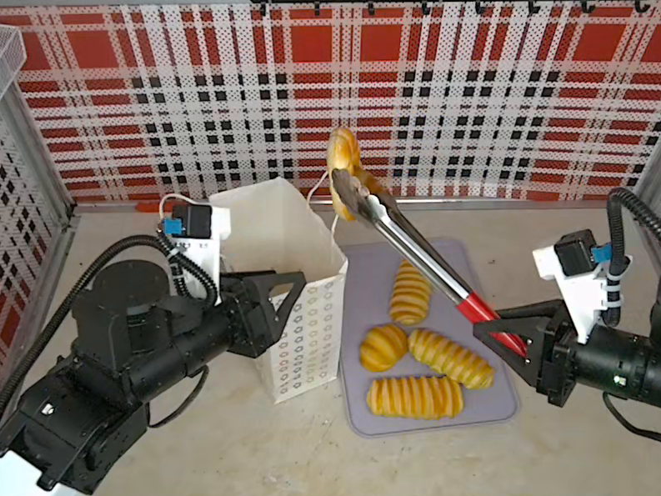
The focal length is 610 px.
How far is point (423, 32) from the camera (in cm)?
100.1
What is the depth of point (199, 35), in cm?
99.2
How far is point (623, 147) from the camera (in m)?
1.171
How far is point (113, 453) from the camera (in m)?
0.464
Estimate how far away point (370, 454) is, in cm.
90.6
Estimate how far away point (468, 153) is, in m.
1.214
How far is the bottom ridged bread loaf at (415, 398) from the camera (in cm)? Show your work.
Physical span: about 14.9 cm
Endpoints: (366, 398), (464, 398)
Span in pixels = 464 - 366 = 98 px
Distance = focal length * physical span / span in pixels = 610 * 14.9 / 98 = 92.7 cm
